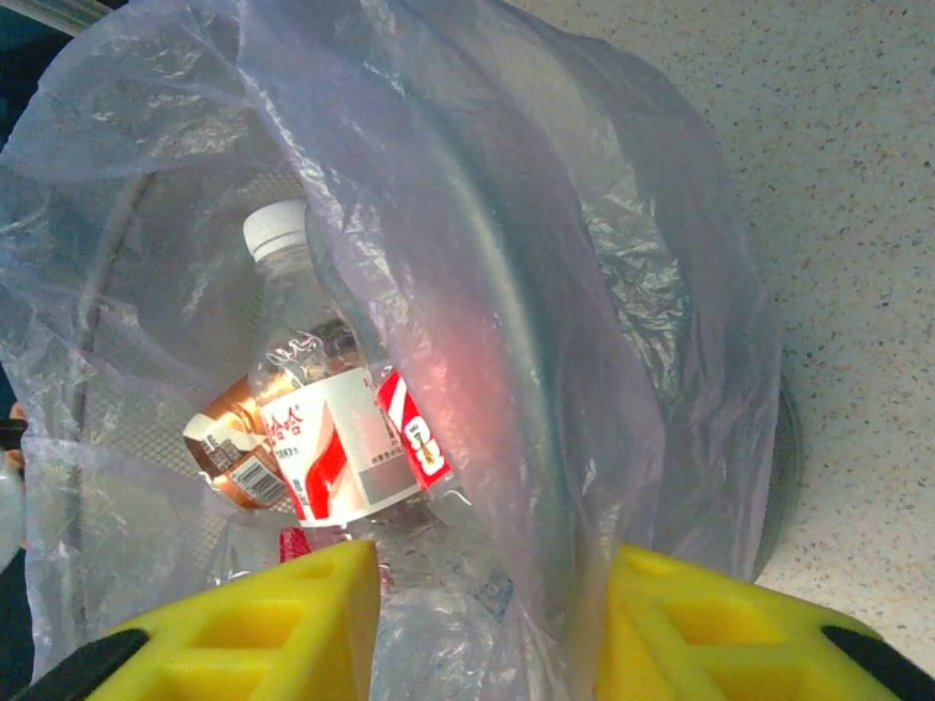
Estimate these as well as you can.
Relative to my fingers, the bottle at pixel x=342, y=460 is on my left.
The along-axis distance from the fingertips to the bottle at pixel x=342, y=460 works out to 88 mm.
